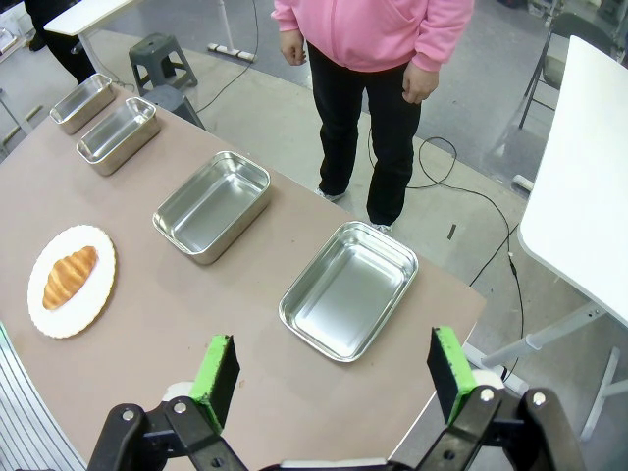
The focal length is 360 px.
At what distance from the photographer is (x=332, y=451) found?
40.9 centimetres

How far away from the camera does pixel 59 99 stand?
2252mm

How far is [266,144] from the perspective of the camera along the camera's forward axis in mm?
1931

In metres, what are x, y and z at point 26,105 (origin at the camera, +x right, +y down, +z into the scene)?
(-2.619, -1.252, 2.267)

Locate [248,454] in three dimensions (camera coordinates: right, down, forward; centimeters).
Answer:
(-8.8, 28.4, 41.0)

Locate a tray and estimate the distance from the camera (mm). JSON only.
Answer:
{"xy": [350, 288], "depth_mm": 522}

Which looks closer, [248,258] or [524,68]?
[248,258]

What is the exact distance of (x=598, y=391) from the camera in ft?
3.697

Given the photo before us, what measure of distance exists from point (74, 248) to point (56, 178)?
255 millimetres

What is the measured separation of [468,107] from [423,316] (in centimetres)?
198.5

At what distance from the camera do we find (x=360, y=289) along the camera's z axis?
520 mm

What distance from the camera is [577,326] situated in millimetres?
664

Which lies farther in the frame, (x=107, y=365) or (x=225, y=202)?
(x=225, y=202)

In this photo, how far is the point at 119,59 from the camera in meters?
2.584

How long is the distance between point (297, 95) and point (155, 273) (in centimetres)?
186.7

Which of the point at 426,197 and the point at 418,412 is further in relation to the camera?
the point at 426,197

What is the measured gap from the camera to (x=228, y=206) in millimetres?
599

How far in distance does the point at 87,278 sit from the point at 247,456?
401 millimetres
